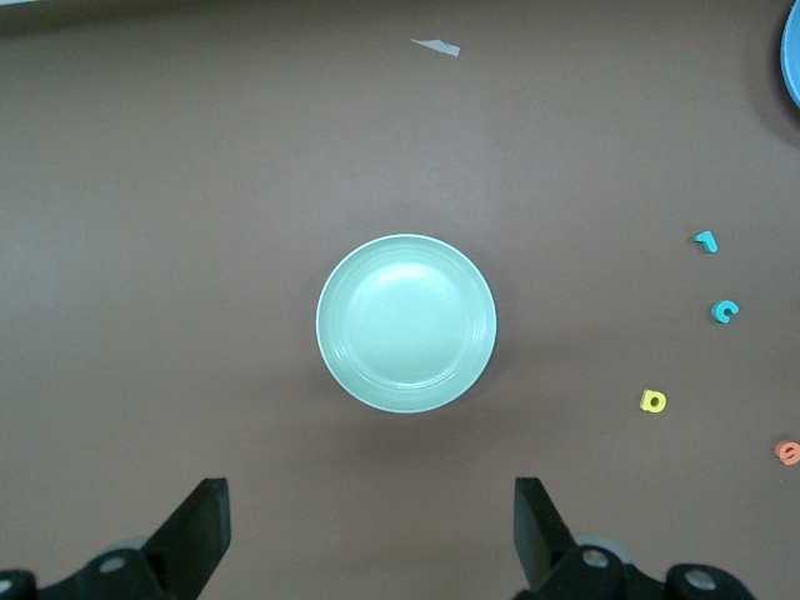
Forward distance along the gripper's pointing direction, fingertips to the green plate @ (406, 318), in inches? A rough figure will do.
15
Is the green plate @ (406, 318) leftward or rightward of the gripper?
right
